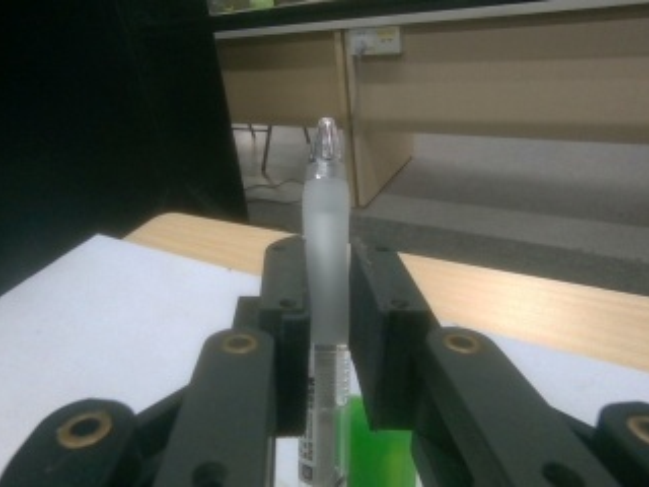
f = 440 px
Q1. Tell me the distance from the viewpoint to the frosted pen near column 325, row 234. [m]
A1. Estimated at 0.087 m.

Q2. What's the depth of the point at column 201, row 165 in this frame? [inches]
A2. The depth is 44.7 in.

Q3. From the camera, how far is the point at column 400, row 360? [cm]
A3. Roughly 7.4 cm.

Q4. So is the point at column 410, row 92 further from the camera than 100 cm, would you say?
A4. yes

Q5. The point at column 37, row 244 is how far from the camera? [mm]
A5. Looks like 738 mm.

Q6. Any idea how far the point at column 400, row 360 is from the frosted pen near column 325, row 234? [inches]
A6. Looks like 1.1 in.

